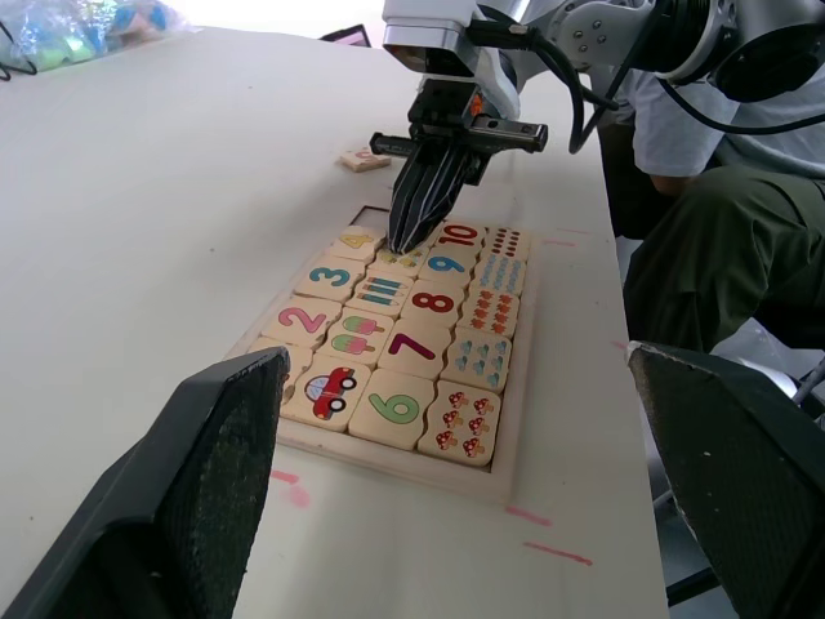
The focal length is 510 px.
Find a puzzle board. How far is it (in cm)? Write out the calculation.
Pixel: (407, 379)
Edge pixels: (253, 325), (527, 367)
Apparent size = √((527 - 253)² + (367 - 325)²) = 277 px
True size ≈ 13.0 cm
Depth = focal length × true size / apparent size = 510 × 13.0 / 277 = 23.9 cm
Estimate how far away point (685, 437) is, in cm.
8.3
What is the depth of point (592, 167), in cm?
43.9
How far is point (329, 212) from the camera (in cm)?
34.0
